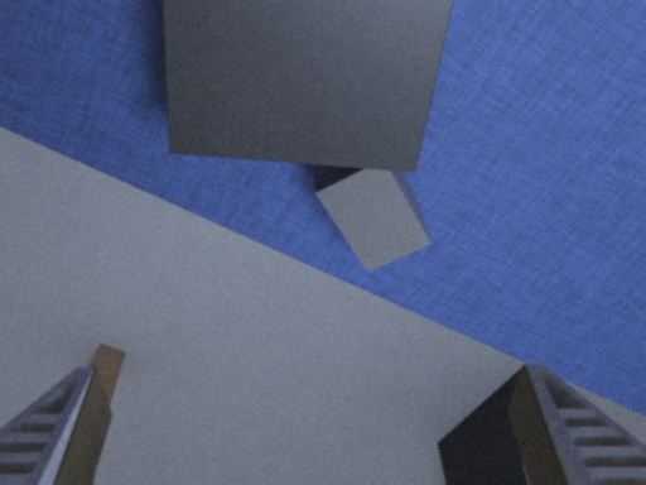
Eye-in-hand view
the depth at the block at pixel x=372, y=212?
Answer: roughly 38.5 cm
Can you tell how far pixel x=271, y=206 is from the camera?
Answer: roughly 44.0 cm
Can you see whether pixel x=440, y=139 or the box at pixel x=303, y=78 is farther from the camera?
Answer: pixel x=440, y=139
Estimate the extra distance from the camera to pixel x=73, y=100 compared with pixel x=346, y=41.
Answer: roughly 8.1 cm
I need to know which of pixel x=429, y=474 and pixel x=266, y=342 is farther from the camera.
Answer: pixel x=429, y=474
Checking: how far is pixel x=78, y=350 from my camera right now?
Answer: roughly 161.7 cm
